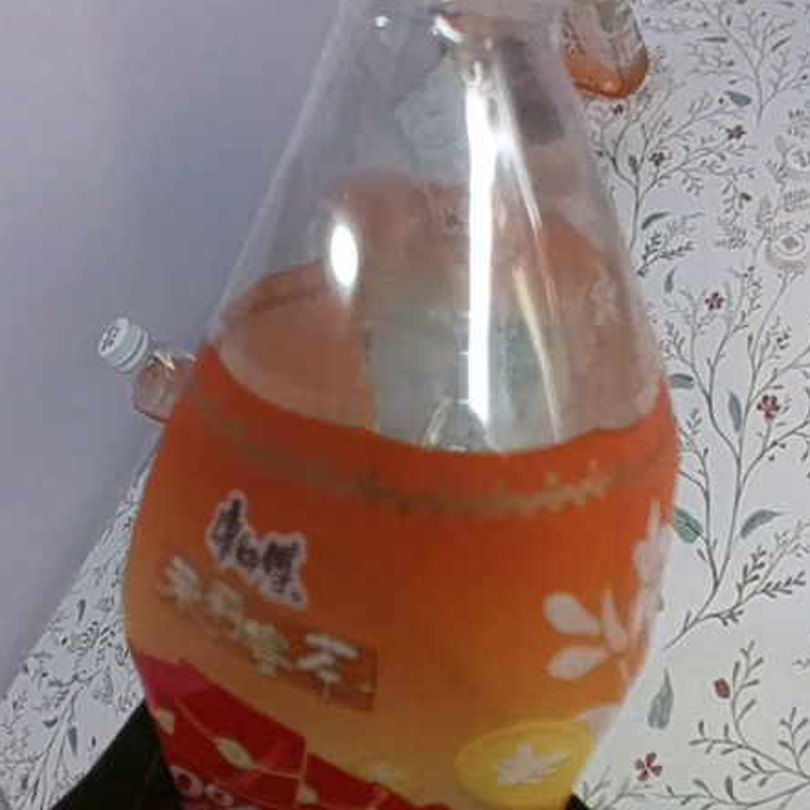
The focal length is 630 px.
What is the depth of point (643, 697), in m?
0.262
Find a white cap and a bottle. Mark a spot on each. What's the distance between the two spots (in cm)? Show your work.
White cap: at (123, 346), depth ≈ 37.5 cm
Bottle: at (160, 370), depth ≈ 39.3 cm
Gap across the image ≈ 2.4 cm
Depth gap = 39.3 - 37.5 = 1.8 cm
Straight-line distance = √(gap across the image² + depth gap²) = √(2.4² + 1.8²) = 3.0 cm
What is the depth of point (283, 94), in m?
0.700
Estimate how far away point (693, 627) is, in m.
0.267
